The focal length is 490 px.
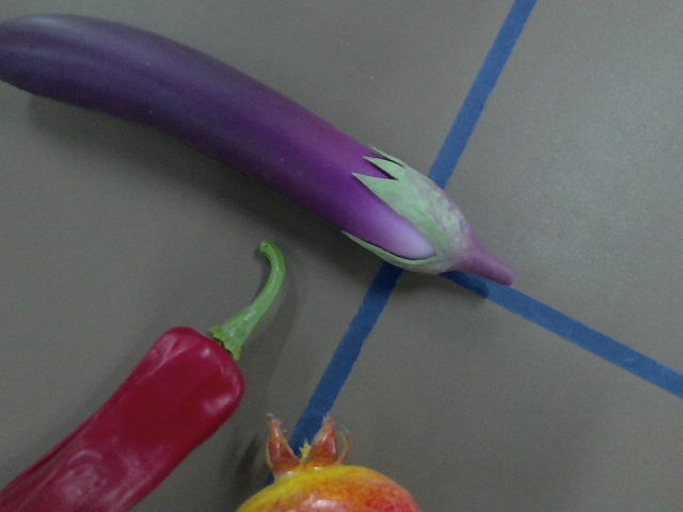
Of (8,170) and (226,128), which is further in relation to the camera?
(8,170)

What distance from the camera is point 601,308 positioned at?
220 mm

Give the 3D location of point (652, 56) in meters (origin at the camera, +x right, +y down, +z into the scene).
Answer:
(0.156, -0.100, 0.246)

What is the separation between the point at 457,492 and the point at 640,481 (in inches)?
3.05

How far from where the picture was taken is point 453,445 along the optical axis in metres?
0.208

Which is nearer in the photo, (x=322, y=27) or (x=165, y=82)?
(x=165, y=82)

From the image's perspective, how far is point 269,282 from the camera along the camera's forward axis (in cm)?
21.6

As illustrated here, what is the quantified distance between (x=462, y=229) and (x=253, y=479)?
0.135 metres

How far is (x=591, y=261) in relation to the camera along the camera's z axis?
22.4 cm

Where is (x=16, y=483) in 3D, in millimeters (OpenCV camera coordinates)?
(-120, 85, 181)

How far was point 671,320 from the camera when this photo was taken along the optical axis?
0.218 m

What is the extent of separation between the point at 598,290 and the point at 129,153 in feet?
0.741

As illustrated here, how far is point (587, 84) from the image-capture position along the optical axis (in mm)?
242

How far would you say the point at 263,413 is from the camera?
0.690 feet

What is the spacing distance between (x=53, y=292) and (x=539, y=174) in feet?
0.750

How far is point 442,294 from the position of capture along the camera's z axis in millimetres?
220

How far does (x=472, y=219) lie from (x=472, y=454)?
0.103 m

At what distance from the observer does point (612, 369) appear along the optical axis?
21.5 centimetres

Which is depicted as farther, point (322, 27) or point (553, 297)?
point (322, 27)

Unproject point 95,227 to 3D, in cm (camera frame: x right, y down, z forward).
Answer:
(-11.3, -1.2, 22.5)

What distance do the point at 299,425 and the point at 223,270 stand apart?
0.247ft
